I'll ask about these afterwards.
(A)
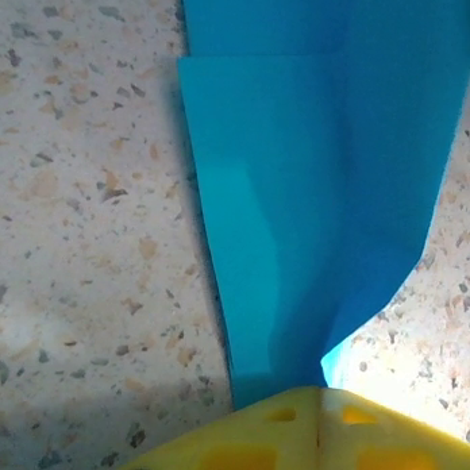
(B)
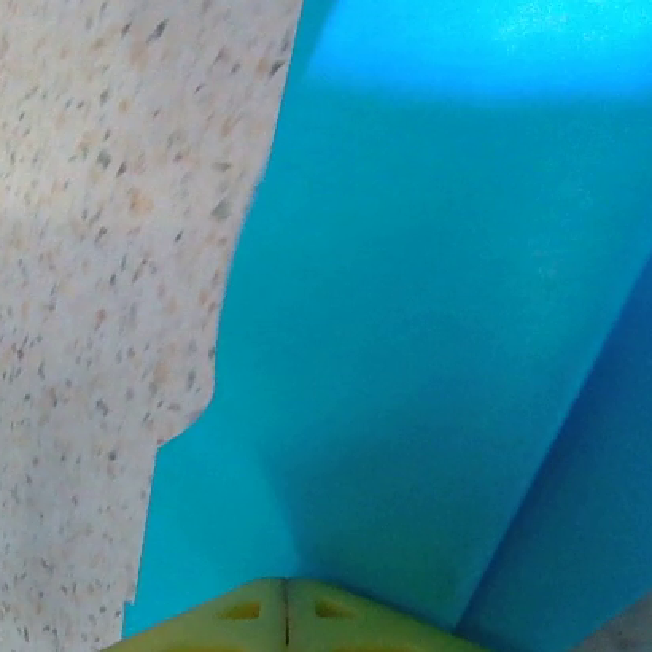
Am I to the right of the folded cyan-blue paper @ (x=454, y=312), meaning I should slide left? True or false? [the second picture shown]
false

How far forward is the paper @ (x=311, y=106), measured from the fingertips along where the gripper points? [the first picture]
0.034 m more.

